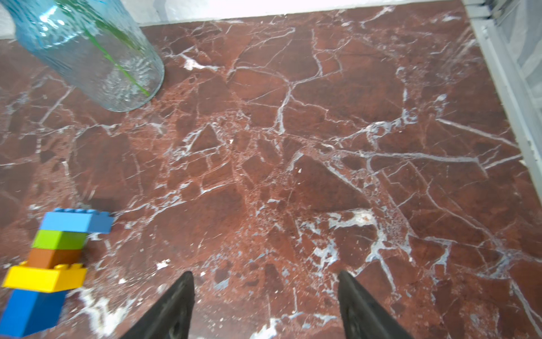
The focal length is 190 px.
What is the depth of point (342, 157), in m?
0.241
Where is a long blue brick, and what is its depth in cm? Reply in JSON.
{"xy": [42, 312], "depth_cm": 20.8}
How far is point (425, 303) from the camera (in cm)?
18.3
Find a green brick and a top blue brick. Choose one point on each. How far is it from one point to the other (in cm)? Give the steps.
Green brick: pixel (49, 239), depth ≈ 22.4 cm
Top blue brick: pixel (66, 220), depth ≈ 22.8 cm
Offset across the image ≈ 2.5 cm
Depth offset = 22.8 - 22.4 = 0.4 cm
Straight-line distance = √(offset across the image² + depth offset²) = √(2.5² + 0.4²) = 2.5 cm
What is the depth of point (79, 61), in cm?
23.0
